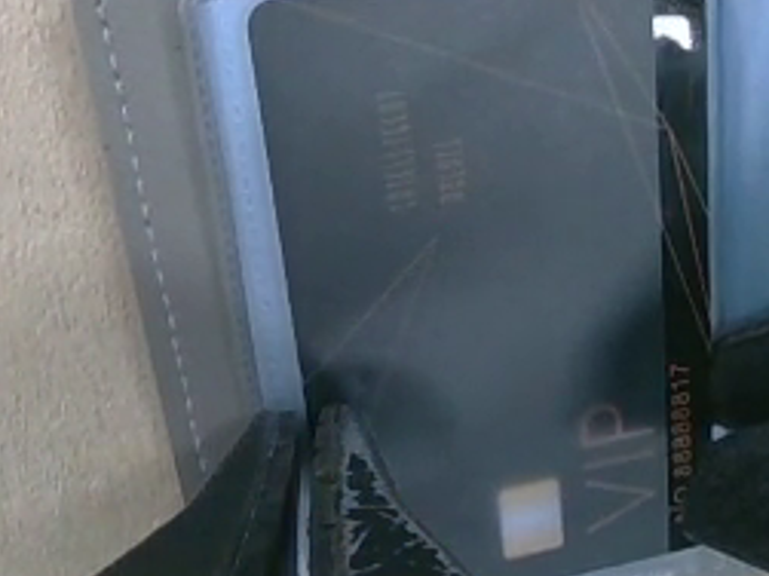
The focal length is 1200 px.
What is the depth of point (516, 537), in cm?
16.2
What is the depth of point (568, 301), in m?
0.153
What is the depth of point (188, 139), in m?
0.142
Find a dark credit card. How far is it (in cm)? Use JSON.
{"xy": [485, 133], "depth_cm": 14.4}
